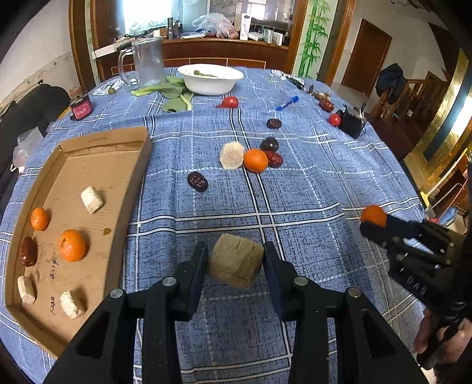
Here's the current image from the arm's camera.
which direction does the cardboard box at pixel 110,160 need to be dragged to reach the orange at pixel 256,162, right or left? Right
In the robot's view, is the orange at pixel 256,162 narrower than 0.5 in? No
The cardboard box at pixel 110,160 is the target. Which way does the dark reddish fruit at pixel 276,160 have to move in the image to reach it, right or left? Left
